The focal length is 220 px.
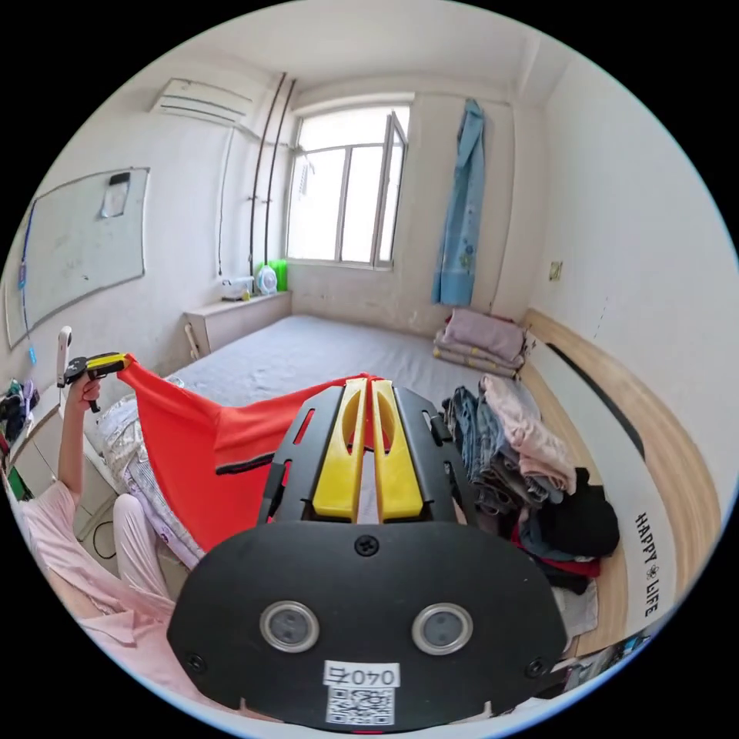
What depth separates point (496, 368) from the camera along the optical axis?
167.5cm

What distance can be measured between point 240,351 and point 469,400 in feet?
5.54

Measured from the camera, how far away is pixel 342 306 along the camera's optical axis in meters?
2.44

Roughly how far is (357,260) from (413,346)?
126.4cm

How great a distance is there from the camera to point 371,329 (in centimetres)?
229.3

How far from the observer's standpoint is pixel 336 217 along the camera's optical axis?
7.120 feet

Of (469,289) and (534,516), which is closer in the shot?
(534,516)

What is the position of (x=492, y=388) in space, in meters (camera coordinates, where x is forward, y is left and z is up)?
(0.719, -0.442, -0.035)

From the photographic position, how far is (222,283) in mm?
1814

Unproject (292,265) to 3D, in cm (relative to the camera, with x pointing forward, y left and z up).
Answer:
(238.9, 97.4, 139.8)

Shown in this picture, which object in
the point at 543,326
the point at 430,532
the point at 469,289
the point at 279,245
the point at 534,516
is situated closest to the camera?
the point at 430,532

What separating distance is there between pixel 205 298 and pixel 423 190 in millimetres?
2440

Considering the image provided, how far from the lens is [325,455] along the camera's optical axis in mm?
75

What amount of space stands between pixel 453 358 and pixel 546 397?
810mm

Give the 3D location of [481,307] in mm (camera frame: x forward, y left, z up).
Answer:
(1978, -1126, 723)

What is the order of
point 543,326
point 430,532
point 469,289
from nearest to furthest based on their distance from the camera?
point 430,532 < point 543,326 < point 469,289

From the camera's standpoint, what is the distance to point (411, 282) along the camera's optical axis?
6.917 feet

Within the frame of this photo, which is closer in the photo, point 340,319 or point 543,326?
point 543,326

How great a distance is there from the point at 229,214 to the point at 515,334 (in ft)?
10.20

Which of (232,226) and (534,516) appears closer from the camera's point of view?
(534,516)

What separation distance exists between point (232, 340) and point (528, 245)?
119.59 inches

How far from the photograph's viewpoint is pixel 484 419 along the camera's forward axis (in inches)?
25.68

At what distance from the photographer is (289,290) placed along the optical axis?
2530 mm
